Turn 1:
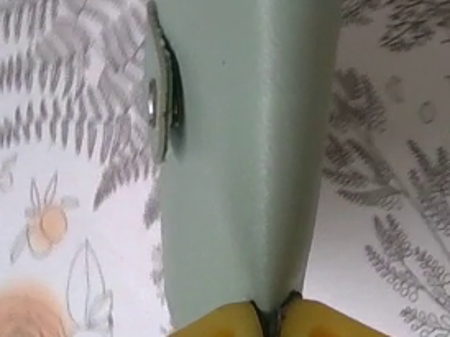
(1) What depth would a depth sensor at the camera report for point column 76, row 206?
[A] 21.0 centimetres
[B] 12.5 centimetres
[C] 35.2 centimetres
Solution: [A] 21.0 centimetres
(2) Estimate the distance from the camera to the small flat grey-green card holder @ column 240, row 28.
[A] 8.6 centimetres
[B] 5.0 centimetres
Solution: [A] 8.6 centimetres
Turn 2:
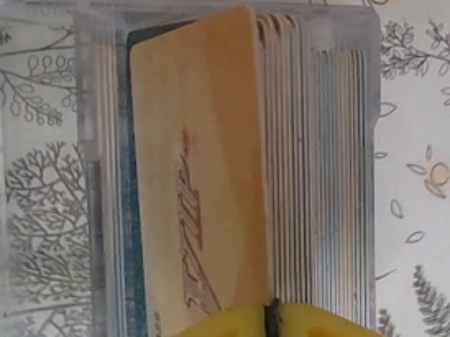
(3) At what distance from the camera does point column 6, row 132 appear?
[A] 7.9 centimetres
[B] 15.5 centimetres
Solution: [B] 15.5 centimetres
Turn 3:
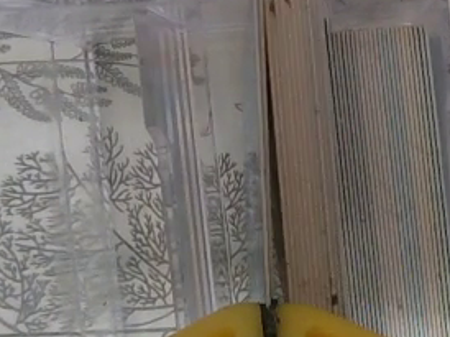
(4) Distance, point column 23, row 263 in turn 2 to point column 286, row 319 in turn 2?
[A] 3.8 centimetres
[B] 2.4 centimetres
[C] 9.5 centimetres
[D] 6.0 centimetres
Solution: [C] 9.5 centimetres
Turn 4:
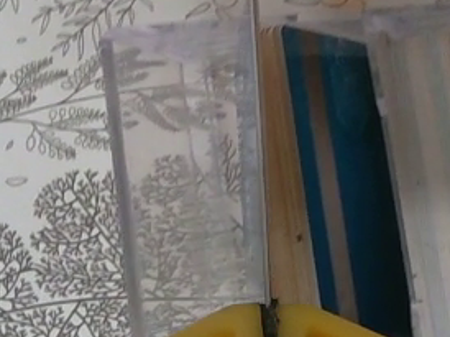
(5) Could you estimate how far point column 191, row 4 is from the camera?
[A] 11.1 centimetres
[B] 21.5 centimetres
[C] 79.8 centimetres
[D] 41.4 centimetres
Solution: [B] 21.5 centimetres
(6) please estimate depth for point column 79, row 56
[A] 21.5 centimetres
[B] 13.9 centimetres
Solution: [A] 21.5 centimetres
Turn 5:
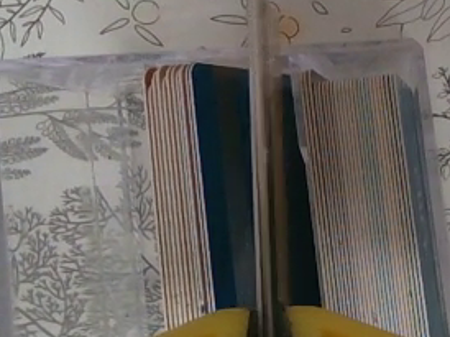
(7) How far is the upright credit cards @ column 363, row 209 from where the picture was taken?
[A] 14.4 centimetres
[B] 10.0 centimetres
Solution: [A] 14.4 centimetres
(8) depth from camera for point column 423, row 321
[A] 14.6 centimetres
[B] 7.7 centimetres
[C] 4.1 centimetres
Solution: [A] 14.6 centimetres
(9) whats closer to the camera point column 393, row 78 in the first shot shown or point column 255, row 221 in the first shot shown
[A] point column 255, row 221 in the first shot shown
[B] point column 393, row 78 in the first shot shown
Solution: [A] point column 255, row 221 in the first shot shown
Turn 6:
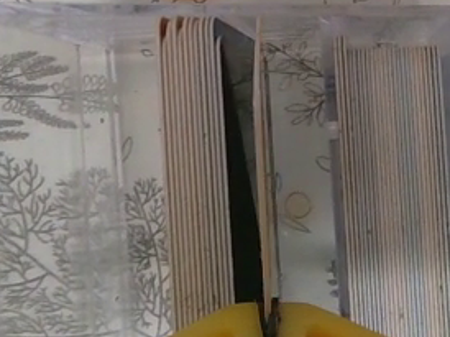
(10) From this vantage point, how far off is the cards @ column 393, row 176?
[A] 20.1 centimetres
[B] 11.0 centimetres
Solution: [B] 11.0 centimetres
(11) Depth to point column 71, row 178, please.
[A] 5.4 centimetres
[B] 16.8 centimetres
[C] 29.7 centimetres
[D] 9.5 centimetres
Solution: [B] 16.8 centimetres
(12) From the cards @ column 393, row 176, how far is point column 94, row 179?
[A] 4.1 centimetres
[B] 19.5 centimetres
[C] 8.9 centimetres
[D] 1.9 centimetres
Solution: [C] 8.9 centimetres
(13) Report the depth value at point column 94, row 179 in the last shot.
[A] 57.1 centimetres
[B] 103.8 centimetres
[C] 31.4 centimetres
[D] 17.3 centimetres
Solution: [D] 17.3 centimetres
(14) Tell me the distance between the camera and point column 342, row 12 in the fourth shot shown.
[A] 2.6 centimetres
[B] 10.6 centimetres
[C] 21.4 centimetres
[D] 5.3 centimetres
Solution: [C] 21.4 centimetres
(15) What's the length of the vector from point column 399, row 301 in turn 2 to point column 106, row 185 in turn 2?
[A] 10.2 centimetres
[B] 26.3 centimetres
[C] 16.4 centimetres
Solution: [A] 10.2 centimetres
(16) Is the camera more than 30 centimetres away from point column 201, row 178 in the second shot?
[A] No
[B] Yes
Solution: [A] No
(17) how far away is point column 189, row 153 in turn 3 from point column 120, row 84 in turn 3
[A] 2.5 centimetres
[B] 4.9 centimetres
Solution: [A] 2.5 centimetres
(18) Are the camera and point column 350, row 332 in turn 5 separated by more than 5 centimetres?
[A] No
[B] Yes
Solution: [B] Yes
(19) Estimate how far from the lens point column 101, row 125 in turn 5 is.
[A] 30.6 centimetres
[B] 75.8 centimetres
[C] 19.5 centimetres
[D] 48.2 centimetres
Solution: [C] 19.5 centimetres
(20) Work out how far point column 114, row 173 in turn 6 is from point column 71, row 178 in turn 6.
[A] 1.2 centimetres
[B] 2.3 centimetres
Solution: [A] 1.2 centimetres
